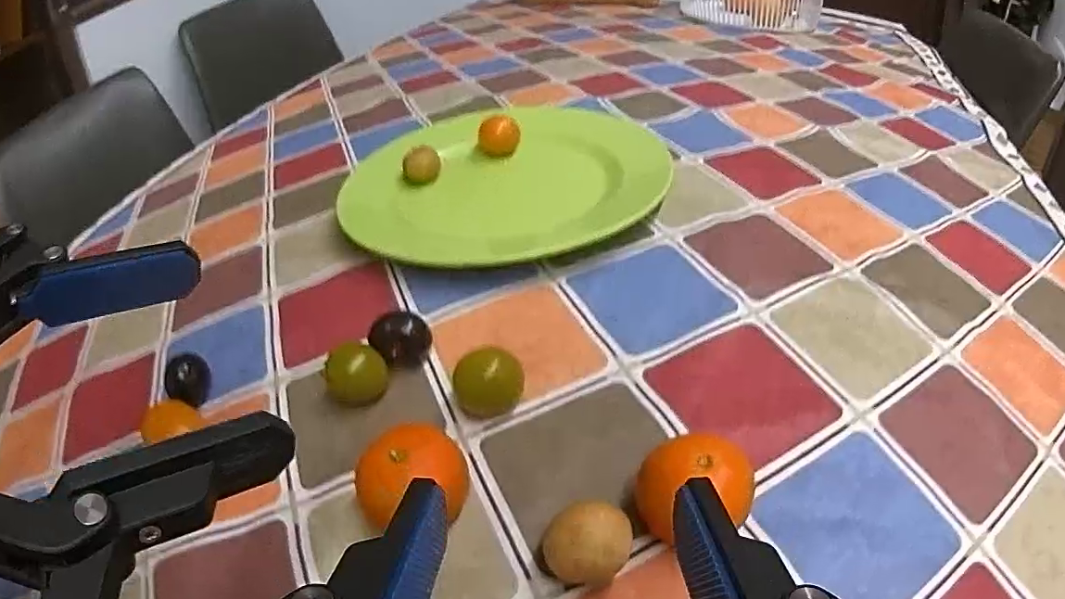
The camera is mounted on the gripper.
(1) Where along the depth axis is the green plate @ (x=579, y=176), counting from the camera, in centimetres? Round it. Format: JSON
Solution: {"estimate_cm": 38}
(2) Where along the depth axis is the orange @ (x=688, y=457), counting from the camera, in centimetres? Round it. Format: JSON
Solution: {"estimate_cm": 18}
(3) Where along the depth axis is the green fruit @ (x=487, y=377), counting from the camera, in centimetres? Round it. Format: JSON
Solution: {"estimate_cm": 22}
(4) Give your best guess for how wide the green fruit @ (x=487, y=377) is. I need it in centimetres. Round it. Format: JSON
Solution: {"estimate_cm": 3}
